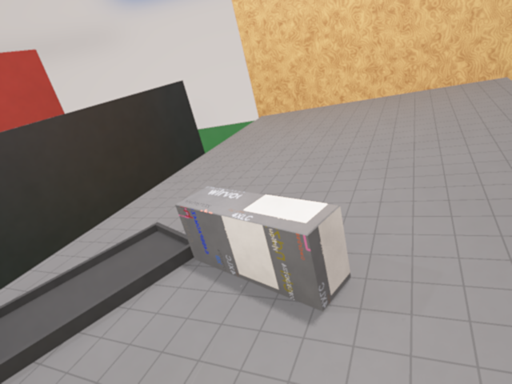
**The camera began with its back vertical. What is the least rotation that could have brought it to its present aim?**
~22 deg

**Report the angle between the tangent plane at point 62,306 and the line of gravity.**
~90 deg

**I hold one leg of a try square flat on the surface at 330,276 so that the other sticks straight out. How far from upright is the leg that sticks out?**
~90 deg

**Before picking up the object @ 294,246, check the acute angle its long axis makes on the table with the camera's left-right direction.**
~42 deg

